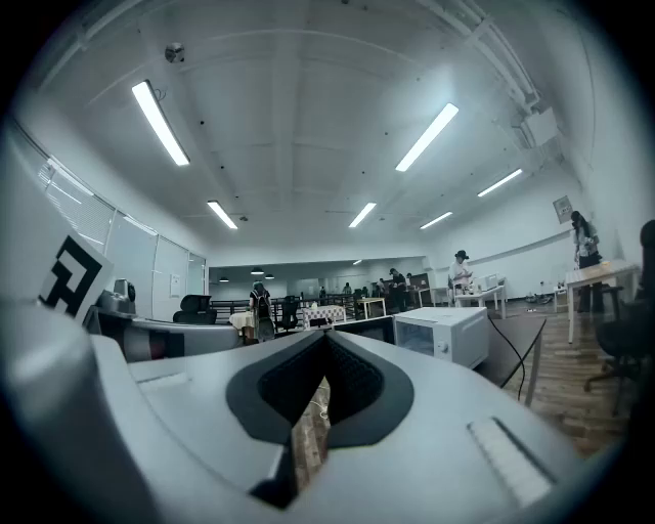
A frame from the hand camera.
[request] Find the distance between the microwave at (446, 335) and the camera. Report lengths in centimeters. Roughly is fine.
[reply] 45 cm
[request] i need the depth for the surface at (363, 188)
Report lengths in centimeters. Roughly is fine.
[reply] 378 cm
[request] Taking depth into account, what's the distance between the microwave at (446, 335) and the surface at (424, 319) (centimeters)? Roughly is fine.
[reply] 15 cm
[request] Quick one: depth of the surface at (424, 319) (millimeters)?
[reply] 607 mm
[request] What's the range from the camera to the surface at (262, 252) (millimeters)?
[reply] 4629 mm
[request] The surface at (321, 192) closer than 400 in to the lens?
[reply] yep
